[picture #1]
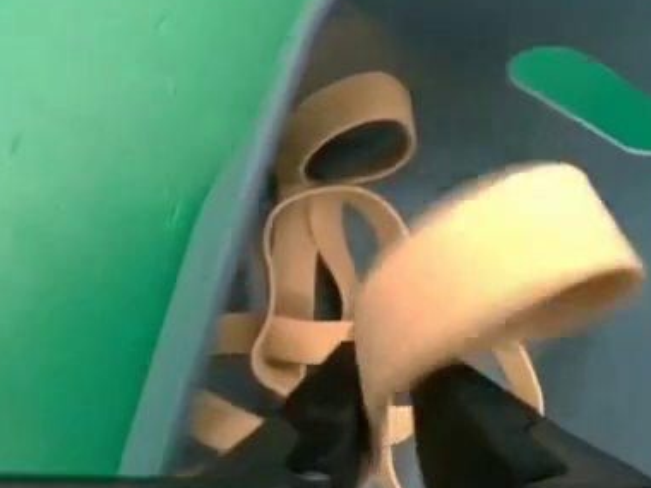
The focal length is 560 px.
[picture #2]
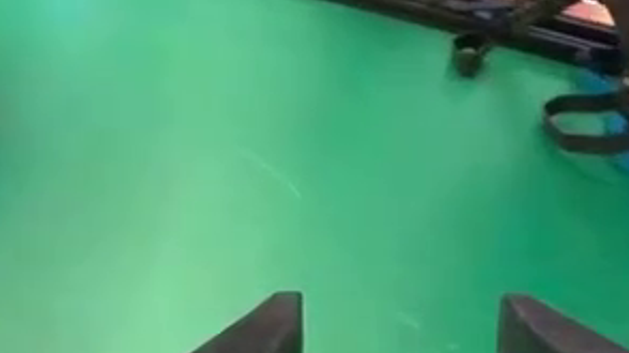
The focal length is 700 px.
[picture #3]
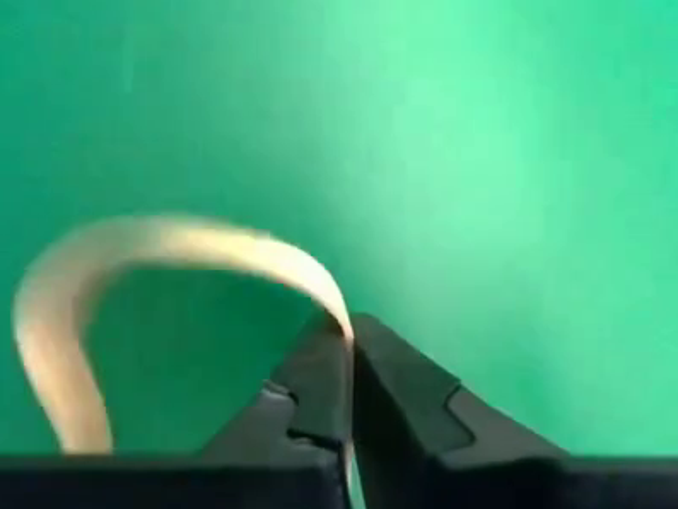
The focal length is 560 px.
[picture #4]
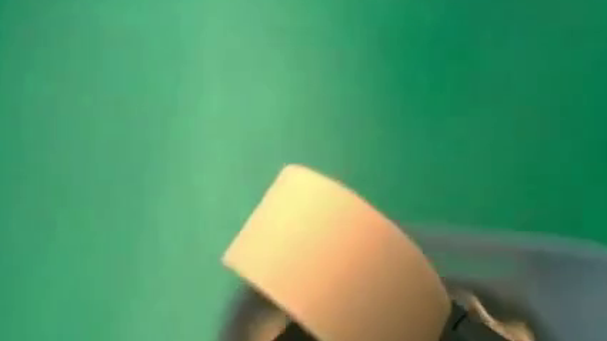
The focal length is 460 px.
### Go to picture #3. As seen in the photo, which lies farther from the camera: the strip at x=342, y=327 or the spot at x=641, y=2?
the spot at x=641, y=2

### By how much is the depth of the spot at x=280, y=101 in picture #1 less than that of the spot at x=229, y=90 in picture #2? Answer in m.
0.406 meters

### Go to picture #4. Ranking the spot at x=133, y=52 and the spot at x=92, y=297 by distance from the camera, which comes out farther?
the spot at x=133, y=52

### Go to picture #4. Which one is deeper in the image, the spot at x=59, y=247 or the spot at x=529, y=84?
the spot at x=529, y=84

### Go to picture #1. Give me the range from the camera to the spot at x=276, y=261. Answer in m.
0.172 meters

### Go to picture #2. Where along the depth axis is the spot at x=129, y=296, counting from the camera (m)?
0.331 meters

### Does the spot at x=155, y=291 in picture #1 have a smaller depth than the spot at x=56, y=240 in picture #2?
yes

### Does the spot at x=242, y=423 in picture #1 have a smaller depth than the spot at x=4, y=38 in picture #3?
no

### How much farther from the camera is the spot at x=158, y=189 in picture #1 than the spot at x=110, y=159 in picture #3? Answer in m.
0.068 meters

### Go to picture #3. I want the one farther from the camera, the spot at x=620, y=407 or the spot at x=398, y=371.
the spot at x=620, y=407

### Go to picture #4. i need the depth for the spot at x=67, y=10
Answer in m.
0.345 meters

